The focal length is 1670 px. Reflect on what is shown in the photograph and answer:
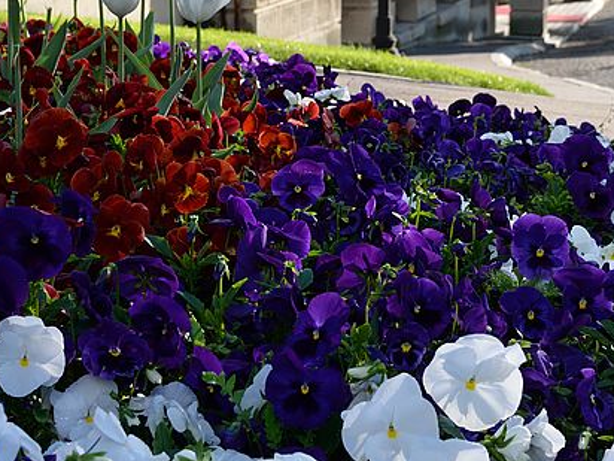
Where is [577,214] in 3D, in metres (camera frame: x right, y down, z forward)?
(0.74, -0.05, 4.60)

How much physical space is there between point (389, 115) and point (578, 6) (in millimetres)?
31318

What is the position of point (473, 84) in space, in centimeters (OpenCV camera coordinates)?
(126, -110, 1267)

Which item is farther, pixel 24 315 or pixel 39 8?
pixel 39 8

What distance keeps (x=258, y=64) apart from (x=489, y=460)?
11.9 feet

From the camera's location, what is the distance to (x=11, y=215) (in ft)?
9.70

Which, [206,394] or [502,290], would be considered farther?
[502,290]

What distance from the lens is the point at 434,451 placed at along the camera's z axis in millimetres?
2709

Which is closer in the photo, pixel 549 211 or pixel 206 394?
pixel 206 394

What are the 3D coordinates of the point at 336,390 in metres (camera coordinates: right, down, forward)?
(0.05, 0.28, 2.90)

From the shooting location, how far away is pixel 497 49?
85.7 ft

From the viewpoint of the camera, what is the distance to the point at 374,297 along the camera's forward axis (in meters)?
3.30

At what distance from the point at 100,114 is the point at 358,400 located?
163 centimetres

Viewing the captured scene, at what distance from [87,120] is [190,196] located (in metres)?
0.75

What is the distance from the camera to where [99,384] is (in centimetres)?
294

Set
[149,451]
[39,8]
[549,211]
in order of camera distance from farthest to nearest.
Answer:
[39,8]
[549,211]
[149,451]

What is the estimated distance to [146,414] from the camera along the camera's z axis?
2966 mm

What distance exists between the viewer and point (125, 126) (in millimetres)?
4120

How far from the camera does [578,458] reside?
2.96 m

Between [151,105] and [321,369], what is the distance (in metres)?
1.42

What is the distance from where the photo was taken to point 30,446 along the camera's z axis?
2529mm

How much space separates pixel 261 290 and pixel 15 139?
0.92 meters

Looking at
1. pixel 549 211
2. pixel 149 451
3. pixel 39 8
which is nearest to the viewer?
pixel 149 451
